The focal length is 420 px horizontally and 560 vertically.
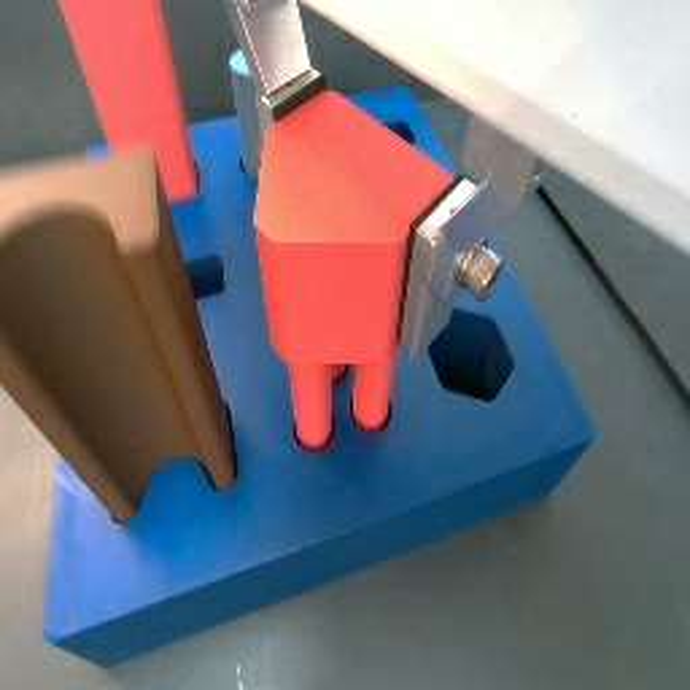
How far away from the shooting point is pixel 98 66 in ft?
0.66

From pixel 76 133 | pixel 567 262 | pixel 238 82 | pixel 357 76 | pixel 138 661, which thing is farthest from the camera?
pixel 357 76

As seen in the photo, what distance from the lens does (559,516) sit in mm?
220

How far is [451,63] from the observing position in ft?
0.25

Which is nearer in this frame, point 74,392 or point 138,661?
point 74,392

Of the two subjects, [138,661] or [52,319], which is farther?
[138,661]

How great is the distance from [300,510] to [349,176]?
101mm

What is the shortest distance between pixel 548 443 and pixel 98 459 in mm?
179

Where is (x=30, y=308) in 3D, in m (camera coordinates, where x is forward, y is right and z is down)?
(0.106, -0.078, -0.007)

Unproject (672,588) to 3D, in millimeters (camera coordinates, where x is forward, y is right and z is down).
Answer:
(205, 165, 90)

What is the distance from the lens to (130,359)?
0.13 meters

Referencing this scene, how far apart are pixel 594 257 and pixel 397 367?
0.631 feet

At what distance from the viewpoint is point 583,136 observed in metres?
0.06

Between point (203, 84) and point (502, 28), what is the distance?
1.053 feet

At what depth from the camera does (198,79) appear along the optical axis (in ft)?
1.09

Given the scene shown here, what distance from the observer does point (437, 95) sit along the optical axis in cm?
40.0

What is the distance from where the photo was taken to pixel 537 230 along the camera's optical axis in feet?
1.05

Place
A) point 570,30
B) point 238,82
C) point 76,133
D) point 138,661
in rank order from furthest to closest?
point 76,133 > point 238,82 > point 138,661 > point 570,30

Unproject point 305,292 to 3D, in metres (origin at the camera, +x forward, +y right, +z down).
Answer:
(0.116, -0.009, -0.011)

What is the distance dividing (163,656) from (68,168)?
0.16m

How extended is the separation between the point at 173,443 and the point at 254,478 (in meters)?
0.03

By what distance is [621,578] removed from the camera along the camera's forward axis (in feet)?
0.68

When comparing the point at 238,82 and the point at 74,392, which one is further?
the point at 238,82
